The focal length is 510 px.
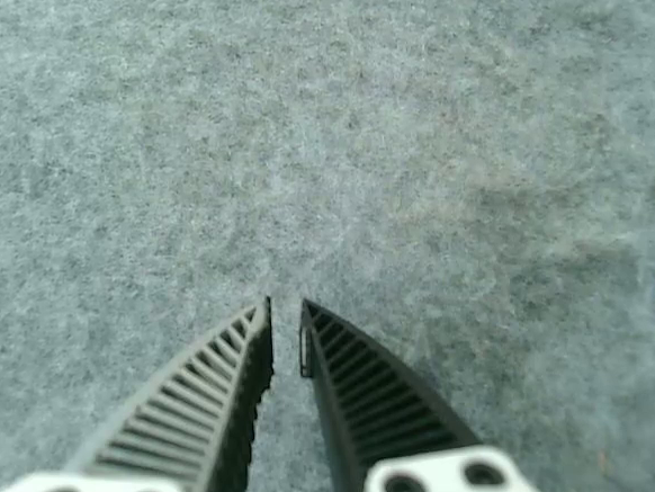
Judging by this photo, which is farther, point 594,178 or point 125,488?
point 594,178

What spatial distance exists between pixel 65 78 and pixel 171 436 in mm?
167

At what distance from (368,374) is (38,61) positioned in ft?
0.609

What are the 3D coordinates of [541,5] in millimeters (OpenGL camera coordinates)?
(83, 93, -198)

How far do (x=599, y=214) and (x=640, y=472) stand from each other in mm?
79

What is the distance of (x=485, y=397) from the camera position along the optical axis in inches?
5.98

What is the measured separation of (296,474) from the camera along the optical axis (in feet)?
0.484

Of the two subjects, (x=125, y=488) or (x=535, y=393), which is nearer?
(x=125, y=488)

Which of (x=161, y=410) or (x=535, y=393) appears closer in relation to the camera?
(x=161, y=410)

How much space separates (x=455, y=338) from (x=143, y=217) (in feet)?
0.369

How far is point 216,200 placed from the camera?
178 mm

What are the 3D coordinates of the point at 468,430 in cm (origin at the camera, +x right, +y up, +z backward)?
(2.4, -3.1, -8.5)

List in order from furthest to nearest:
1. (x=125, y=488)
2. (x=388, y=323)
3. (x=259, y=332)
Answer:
(x=388, y=323), (x=259, y=332), (x=125, y=488)

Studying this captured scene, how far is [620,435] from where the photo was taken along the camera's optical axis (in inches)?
5.75

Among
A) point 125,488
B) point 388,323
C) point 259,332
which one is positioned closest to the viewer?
point 125,488

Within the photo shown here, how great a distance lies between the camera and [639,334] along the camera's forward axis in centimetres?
15.5

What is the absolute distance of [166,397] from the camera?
92mm

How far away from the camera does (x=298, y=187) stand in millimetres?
178

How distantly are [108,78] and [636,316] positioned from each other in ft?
0.668

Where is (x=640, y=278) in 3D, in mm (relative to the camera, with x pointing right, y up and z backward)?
(99, -10, -160)

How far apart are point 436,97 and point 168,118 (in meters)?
0.099

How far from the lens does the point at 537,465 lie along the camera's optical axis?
145 mm

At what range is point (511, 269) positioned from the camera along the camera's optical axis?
16.5 cm
